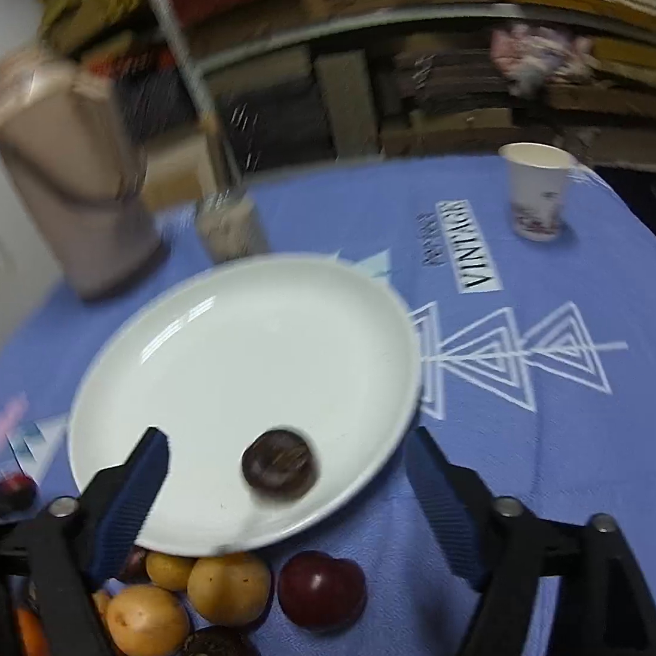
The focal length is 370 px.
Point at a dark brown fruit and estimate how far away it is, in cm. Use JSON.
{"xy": [281, 462], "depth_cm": 17.7}
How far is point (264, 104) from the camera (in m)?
1.12
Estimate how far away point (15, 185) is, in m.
0.34
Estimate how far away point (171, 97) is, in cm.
116.8
